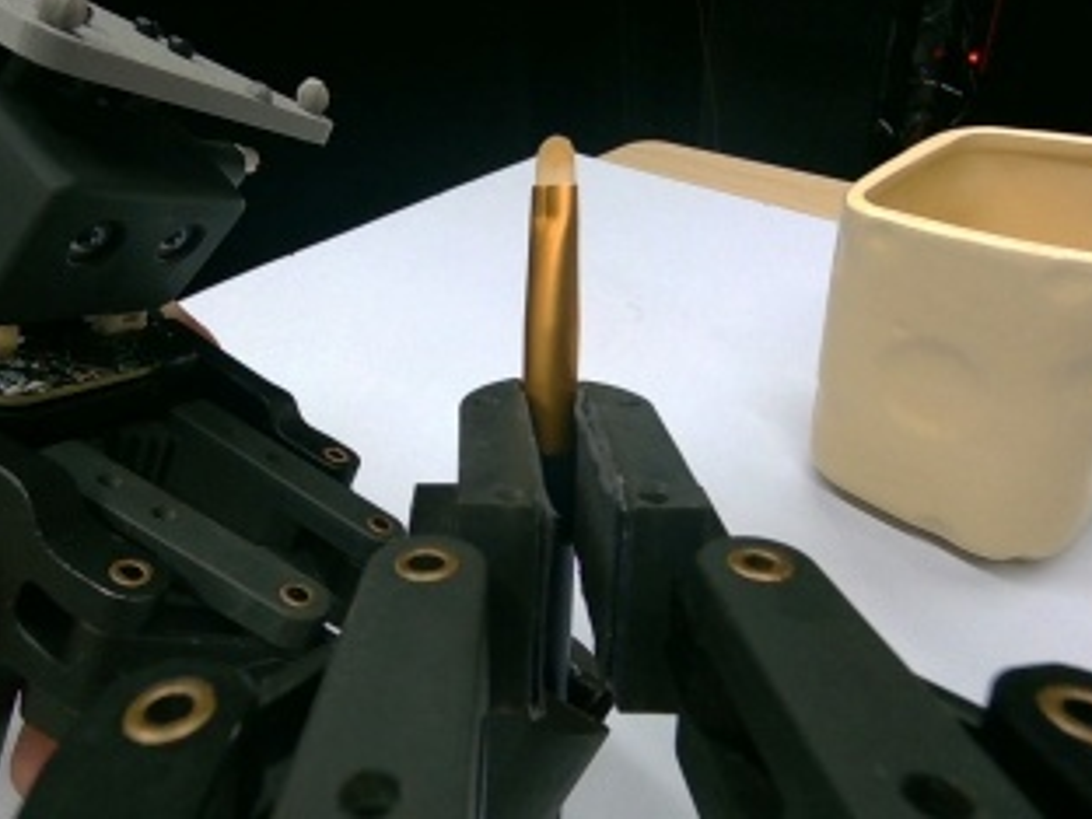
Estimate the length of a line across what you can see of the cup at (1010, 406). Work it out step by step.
Real span: about 13.5 cm
Edge pixels: (990, 558), (1046, 135)
Span in pixels = sqrt((1046 - 990)^2 + (558 - 135)^2) = 427 px
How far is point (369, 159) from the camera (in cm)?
134.1
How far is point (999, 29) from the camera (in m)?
1.72
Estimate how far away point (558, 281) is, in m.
0.10
